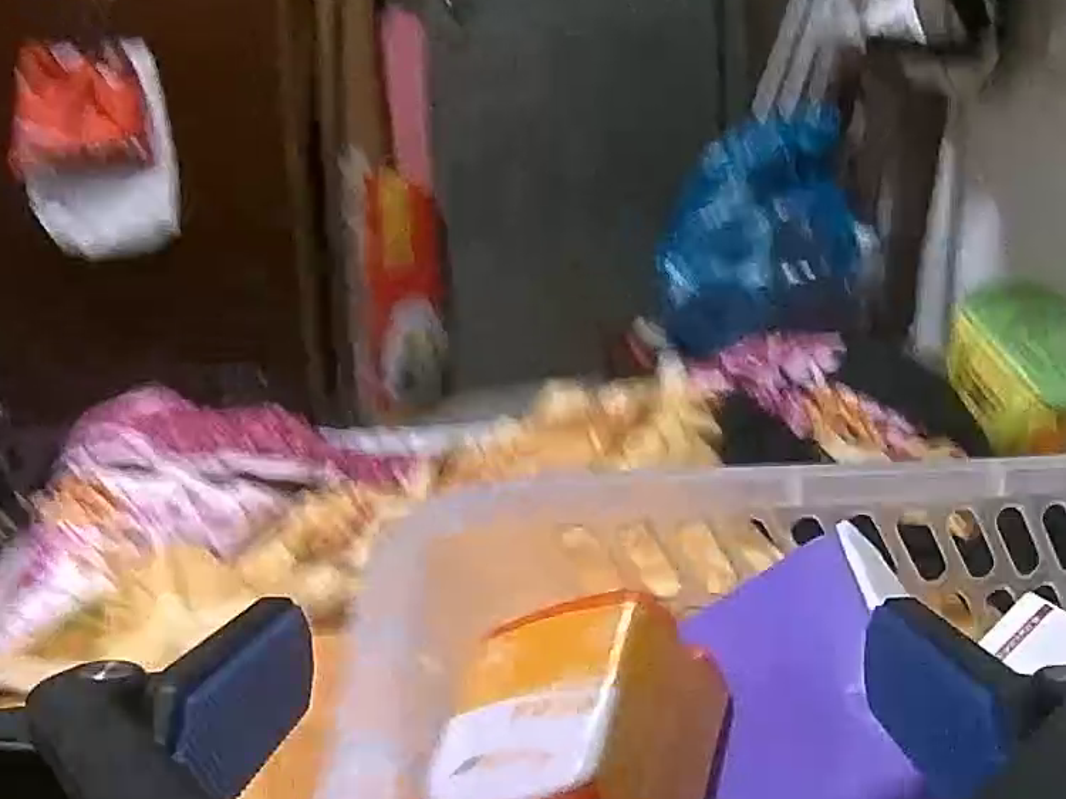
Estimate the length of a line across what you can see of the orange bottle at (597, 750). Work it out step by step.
Real size ≈ 5.5 cm
Endpoints: (437, 746), (717, 754)
Size in pixels = sqrt((717 - 437)^2 + (754 - 746)^2) = 280 px
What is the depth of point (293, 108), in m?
2.255
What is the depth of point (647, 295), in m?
2.779
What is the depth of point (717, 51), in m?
2.635
